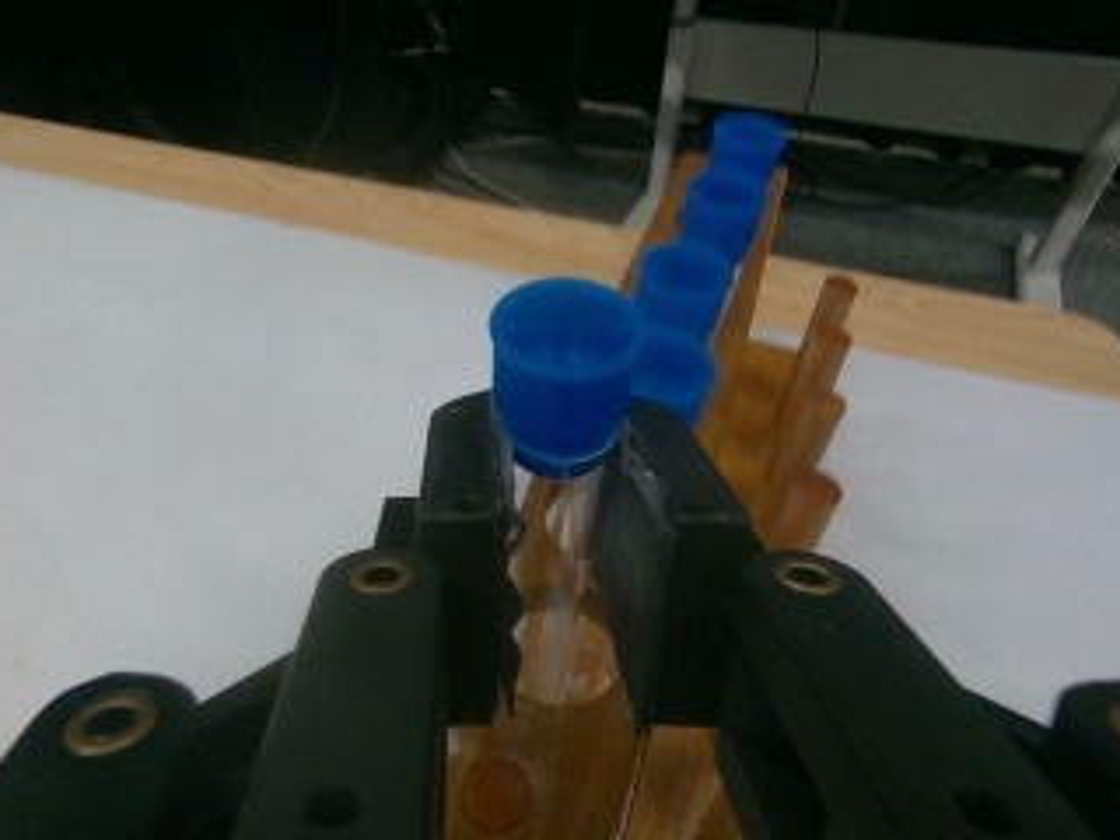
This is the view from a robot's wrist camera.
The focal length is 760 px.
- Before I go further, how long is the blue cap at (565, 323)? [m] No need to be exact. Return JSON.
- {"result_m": 0.02}
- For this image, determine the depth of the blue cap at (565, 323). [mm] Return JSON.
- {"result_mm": 77}
